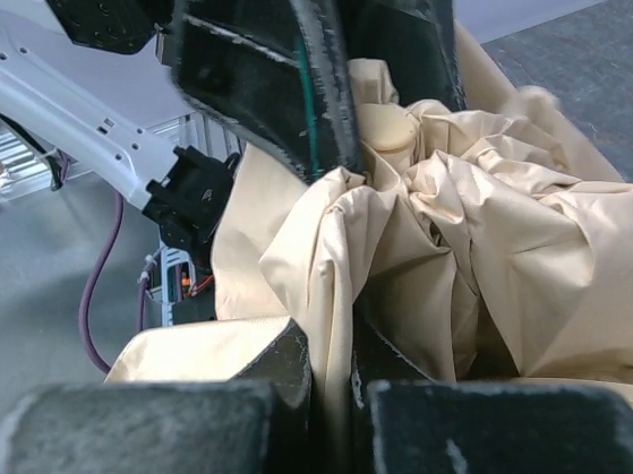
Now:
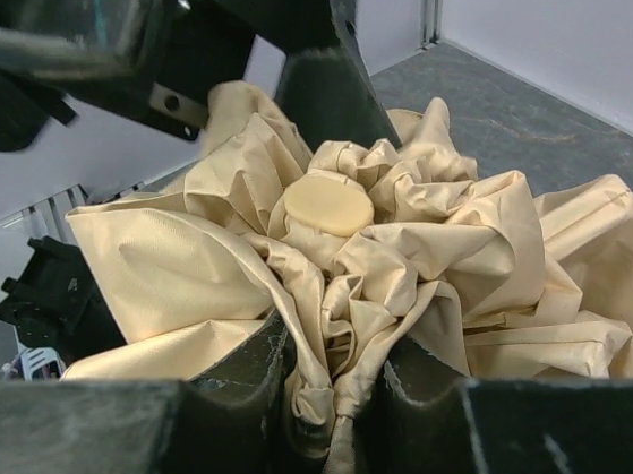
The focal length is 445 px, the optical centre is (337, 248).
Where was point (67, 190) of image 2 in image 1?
hidden
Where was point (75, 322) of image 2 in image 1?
[208, 233]
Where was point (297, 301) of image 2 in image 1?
moved
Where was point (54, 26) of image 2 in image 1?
moved
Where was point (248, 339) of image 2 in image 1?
moved
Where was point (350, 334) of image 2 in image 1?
moved
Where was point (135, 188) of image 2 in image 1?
hidden
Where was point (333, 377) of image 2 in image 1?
moved
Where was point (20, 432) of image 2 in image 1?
on the gripper
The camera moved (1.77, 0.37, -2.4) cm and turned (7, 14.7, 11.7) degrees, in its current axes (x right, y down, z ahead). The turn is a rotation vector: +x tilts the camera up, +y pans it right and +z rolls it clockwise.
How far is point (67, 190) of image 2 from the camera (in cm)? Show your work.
Match in image 1: hidden, so can't triangulate
Depth by eye: about 70.2 cm
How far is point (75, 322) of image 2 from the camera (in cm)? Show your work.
Match in image 1: (208, 233)
Lens distortion: small
Corrected for the turn = (208, 233) rotated by (-7, -14.7, -11.7) degrees = (76, 331)
Shift in y = 331 - 322 = 9 px, too small to triangulate
Depth by eye: about 42.6 cm
